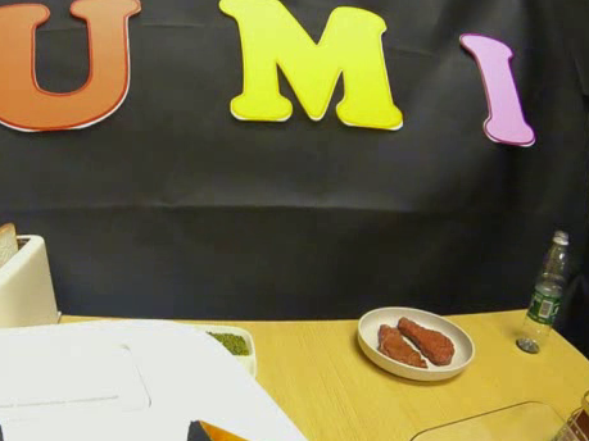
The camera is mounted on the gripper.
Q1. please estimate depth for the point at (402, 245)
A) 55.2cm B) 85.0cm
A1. B

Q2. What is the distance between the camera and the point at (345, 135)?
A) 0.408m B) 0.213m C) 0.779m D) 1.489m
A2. C

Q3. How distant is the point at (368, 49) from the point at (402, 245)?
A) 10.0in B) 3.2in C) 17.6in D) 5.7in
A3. C

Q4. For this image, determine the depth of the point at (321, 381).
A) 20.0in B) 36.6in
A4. A

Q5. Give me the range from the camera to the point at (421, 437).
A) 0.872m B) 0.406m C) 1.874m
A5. B

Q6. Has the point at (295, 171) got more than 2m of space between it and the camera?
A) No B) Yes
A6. A

